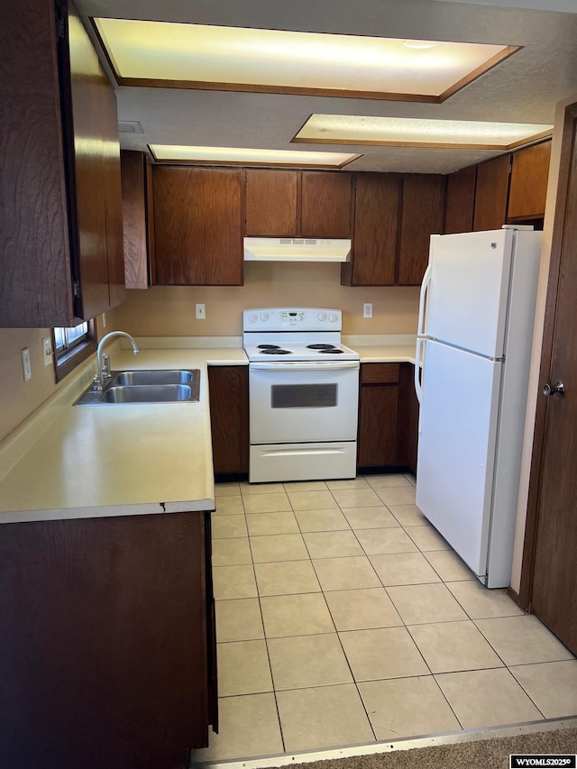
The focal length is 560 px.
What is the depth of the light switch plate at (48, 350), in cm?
232.4
